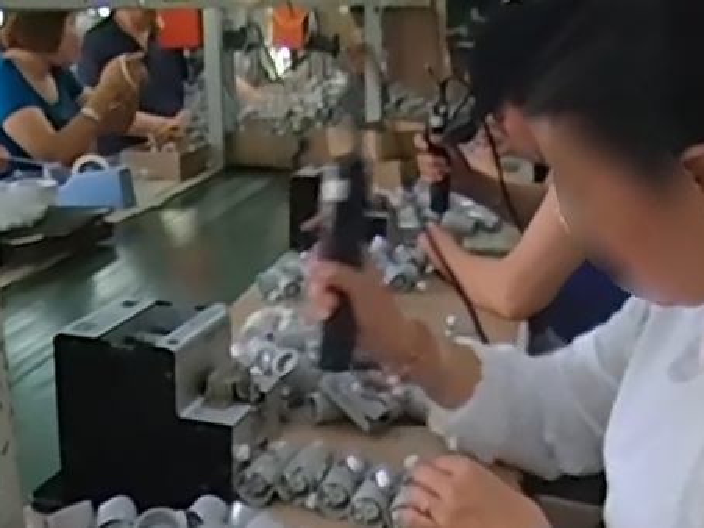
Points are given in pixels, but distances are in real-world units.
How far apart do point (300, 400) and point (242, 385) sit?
5.97 inches

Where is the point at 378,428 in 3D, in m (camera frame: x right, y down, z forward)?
(0.029, 0.180, 1.072)

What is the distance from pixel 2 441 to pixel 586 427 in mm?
529

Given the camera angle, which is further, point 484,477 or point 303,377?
point 303,377

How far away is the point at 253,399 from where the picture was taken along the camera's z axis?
0.954 metres

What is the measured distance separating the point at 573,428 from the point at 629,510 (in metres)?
0.217

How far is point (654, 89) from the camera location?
644 millimetres

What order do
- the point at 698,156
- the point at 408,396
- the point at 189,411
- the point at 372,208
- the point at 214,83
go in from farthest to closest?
the point at 214,83 → the point at 372,208 → the point at 408,396 → the point at 189,411 → the point at 698,156

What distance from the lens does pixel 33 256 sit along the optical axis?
1.760 m

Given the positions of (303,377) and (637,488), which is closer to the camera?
(637,488)

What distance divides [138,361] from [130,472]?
0.108 meters

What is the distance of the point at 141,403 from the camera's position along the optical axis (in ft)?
2.958

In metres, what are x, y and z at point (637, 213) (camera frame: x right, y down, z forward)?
(0.193, -0.034, 0.662)

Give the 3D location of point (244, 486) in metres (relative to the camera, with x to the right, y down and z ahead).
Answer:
(-0.100, 0.206, 0.904)

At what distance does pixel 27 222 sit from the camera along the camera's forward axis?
6.001 feet

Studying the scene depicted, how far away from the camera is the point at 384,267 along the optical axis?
1.635m

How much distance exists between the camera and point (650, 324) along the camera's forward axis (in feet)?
2.802

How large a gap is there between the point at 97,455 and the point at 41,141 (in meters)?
2.070

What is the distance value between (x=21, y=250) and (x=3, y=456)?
1.045 meters

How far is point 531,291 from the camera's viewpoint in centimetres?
142.0

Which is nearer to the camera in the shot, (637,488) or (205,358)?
(637,488)

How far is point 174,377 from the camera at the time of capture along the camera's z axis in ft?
2.917

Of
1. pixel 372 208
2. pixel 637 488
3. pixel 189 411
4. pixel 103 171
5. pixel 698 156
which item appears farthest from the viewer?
pixel 103 171
